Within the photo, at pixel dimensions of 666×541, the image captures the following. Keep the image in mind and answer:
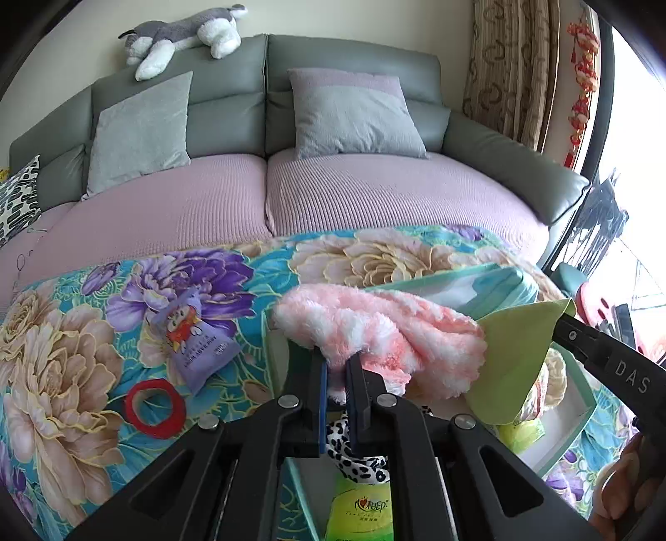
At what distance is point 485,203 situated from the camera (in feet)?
1.697

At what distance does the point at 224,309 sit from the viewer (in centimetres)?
25.2

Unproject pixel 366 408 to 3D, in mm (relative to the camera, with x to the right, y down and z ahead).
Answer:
(11, 40, 76)

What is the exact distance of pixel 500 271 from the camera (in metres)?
0.207

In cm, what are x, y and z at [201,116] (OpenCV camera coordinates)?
(-43.9, -57.1, 63.7)

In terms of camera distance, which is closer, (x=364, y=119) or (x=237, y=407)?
(x=237, y=407)

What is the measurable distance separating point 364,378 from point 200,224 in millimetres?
400

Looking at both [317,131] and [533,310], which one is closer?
[533,310]

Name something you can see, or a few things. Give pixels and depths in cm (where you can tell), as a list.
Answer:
- red ring (155,403)
- purple pouch (195,341): 19.8 cm
- green cloth (516,357): 12.7 cm
- green packet (359,514)
- plush dog (182,35)
- sofa (333,192): 46.9 cm

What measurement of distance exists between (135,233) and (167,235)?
0.084 meters

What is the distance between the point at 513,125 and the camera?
2.499ft

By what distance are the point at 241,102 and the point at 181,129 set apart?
240 mm

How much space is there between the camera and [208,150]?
2.262 ft

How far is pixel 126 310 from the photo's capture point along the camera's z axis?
0.235 m

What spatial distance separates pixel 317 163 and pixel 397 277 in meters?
0.430

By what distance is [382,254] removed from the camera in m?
0.332

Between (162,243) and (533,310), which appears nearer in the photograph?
(533,310)

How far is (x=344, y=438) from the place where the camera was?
129 mm
